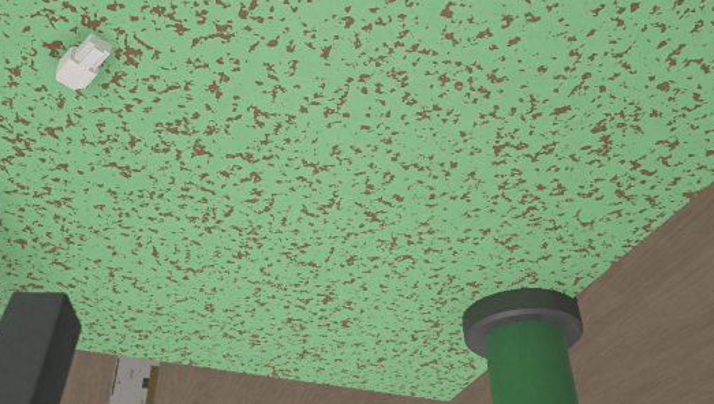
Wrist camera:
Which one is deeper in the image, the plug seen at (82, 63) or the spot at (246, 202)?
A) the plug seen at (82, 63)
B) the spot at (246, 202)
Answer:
B
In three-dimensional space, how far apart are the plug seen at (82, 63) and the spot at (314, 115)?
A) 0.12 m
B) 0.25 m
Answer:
A
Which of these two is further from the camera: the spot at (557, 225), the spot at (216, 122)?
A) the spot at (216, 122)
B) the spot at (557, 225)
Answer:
B
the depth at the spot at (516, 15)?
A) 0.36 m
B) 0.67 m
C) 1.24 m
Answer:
A
